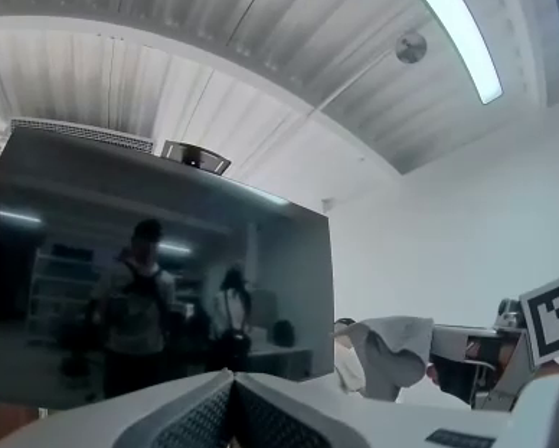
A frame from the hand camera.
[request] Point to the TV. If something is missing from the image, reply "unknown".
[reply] [147, 308]
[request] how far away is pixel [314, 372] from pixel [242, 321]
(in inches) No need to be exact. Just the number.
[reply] 18
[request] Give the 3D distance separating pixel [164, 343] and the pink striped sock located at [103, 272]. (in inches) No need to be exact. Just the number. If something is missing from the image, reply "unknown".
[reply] unknown
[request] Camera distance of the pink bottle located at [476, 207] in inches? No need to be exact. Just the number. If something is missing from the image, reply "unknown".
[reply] unknown
